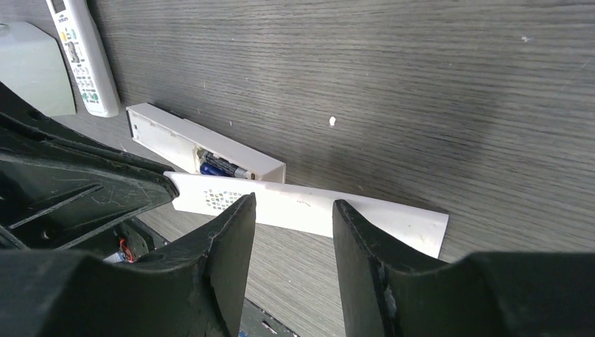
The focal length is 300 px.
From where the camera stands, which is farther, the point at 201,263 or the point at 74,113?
the point at 74,113

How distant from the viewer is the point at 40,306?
0.101 ft

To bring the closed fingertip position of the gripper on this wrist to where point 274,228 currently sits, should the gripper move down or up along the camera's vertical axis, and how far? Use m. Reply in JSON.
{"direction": "down", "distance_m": 0.025}

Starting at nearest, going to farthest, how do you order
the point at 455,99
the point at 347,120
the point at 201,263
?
the point at 201,263
the point at 455,99
the point at 347,120

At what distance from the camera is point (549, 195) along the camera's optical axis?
0.109 meters

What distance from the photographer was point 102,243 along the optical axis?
1.328ft

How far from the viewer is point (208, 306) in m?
0.071

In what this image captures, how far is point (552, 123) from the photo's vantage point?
0.331 ft

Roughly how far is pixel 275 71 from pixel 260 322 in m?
0.234

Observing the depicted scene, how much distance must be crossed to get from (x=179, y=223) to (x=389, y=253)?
28.3 cm

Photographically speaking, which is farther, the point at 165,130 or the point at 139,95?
the point at 139,95

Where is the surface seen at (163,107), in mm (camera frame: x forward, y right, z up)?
(251, -113, 51)

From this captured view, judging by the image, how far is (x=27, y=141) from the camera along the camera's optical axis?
14.8cm

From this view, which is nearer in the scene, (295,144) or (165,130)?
(295,144)

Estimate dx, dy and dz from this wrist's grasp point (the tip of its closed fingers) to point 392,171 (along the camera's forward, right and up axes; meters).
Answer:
(-0.006, 0.047, 0.016)

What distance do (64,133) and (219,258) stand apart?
0.463ft

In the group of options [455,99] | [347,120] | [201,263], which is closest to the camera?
[201,263]

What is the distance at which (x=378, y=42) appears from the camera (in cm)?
12.6

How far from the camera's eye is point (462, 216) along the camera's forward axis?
13.1 cm

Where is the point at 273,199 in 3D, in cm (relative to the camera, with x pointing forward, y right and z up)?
(16.1, -1.4, -1.6)

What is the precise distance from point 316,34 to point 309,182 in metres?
0.081

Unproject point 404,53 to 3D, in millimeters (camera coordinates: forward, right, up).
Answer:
(121, 42, 46)

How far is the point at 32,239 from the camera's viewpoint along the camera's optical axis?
6.33 inches

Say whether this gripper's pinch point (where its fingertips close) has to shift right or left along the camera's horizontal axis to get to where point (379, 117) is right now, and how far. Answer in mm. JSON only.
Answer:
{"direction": "right", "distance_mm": 39}

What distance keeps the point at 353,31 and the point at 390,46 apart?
0.060 ft

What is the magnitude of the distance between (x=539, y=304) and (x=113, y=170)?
0.585ft

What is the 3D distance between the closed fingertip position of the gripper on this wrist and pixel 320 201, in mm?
14
